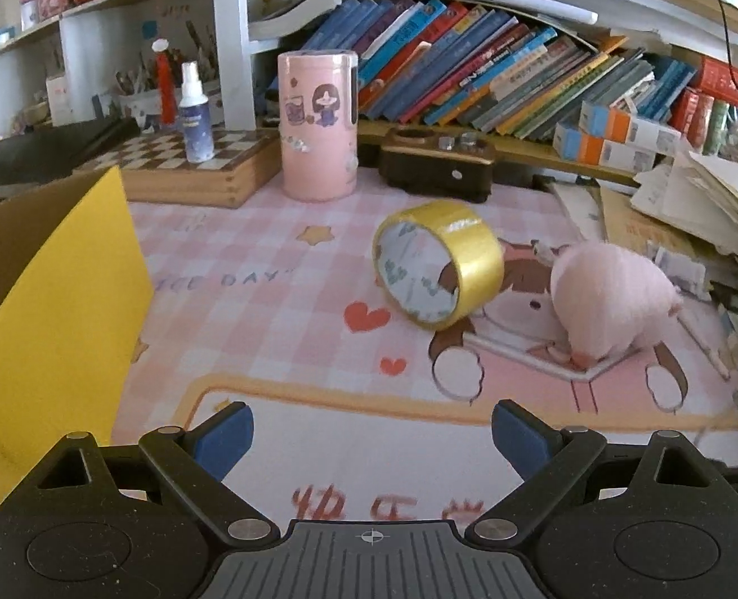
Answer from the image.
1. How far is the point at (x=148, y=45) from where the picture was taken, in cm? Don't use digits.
seventy-two centimetres
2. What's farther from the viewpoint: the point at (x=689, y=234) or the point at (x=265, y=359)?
the point at (x=689, y=234)
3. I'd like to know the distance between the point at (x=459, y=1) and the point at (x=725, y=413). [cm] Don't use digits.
fifty-five centimetres
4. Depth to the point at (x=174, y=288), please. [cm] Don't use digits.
thirty-three centimetres
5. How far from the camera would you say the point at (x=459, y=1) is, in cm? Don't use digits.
forty-five centimetres
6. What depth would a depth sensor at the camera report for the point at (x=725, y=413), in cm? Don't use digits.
twenty-two centimetres
